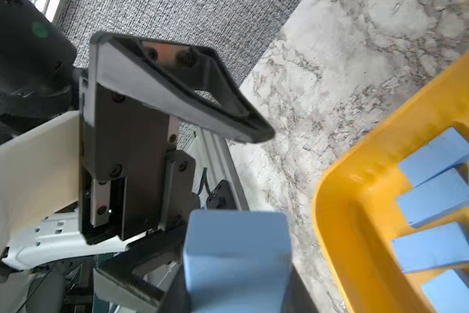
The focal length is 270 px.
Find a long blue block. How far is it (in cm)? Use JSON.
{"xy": [235, 268], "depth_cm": 7.3}
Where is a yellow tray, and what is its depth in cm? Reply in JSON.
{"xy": [333, 209], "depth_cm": 31.3}
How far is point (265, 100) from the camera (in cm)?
55.4
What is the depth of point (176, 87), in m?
0.114
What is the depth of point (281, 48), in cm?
56.8
